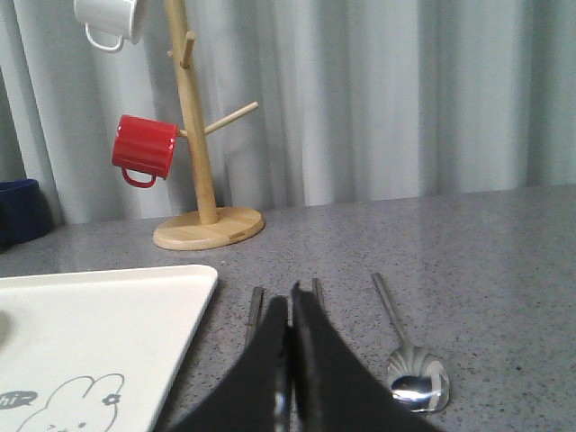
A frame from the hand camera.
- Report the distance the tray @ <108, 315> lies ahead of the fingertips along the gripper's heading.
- 24.3 cm
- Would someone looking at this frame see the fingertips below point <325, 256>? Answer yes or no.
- Yes
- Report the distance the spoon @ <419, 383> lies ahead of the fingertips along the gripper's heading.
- 12.0 cm
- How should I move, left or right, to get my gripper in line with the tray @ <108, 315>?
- Left
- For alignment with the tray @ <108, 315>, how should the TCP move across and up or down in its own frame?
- Left 16.4 cm / down 16.3 cm
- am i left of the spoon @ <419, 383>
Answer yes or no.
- Yes
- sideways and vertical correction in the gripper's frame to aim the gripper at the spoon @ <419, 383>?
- Right 7.8 cm / down 12.6 cm
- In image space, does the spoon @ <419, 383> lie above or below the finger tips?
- Below
